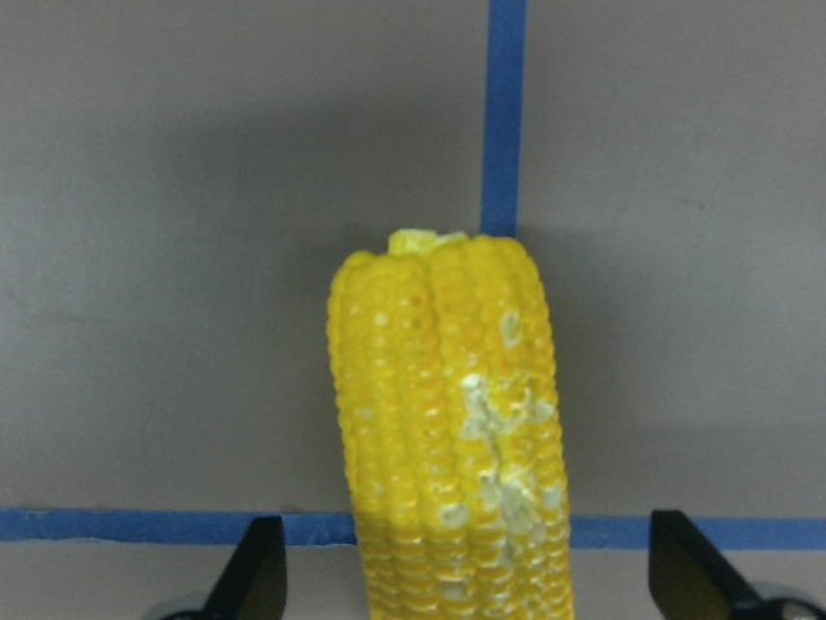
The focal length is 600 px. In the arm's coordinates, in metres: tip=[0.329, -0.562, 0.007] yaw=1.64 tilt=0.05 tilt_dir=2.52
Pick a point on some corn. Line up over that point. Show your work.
Corn: pixel (443, 367)
Going straight down, the gripper lands at: (462, 527)
Error right in the picture ≈ -0.006 m
Error up in the picture ≈ 0.047 m
Picture right, in the arm's axes = (cos(yaw), sin(yaw)) = (cos(1.64), sin(1.64)) = (-0.069, 0.998)
Picture up, in the arm's axes = (-sin(yaw), cos(yaw)) = (-0.998, -0.069)
Move = error right × picture right + error up × picture up = -0.006 × (-0.069, 0.998) + 0.047 × (-0.998, -0.069) = (-0.046, -0.009) m
Target = tip + move = (0.329, -0.562) + (-0.046, -0.009) = (0.283, -0.571) m
Length of the move = √((-0.046)² + (-0.009)²) = 0.047 m
Already lined up (within 0.02 m)? 0.047 ≥ 0.02, so no
